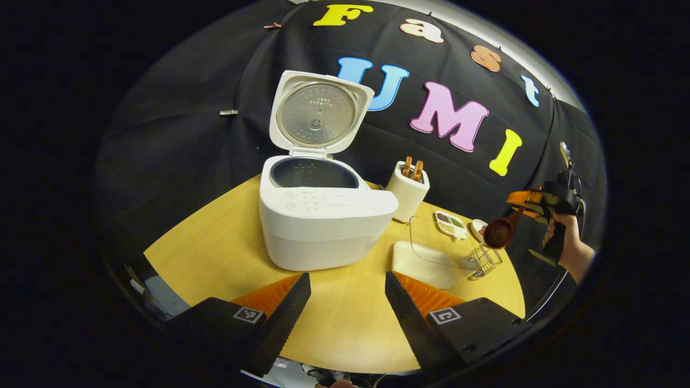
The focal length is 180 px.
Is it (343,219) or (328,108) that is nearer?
(343,219)

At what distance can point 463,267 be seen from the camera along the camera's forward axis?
0.40 metres

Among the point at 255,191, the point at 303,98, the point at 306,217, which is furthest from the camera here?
the point at 255,191

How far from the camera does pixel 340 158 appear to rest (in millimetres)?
761

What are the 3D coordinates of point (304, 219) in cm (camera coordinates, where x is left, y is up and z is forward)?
(5.0, -2.9, 19.8)

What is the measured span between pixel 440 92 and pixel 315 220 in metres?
0.78

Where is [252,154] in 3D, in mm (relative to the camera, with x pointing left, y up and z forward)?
(489, 251, 772)

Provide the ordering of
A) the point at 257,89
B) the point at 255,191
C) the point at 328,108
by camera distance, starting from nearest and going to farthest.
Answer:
the point at 328,108
the point at 255,191
the point at 257,89

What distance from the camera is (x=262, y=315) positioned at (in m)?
0.07

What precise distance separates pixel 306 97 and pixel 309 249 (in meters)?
0.36

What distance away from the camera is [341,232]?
0.23 m

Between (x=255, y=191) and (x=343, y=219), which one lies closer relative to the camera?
(x=343, y=219)

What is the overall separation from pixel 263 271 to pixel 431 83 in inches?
36.35

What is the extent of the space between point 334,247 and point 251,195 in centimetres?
33.2

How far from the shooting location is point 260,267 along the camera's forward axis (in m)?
0.27

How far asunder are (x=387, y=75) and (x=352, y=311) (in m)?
0.90

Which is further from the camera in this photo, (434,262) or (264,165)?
(434,262)

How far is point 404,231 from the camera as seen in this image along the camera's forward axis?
0.50 meters

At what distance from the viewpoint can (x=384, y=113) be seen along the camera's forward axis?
2.101 feet

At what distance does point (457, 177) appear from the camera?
26.49 inches

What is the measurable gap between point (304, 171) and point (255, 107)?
0.57 m

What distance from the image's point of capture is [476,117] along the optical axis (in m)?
0.53

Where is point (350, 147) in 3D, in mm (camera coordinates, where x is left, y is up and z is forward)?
(-16, 251, 736)
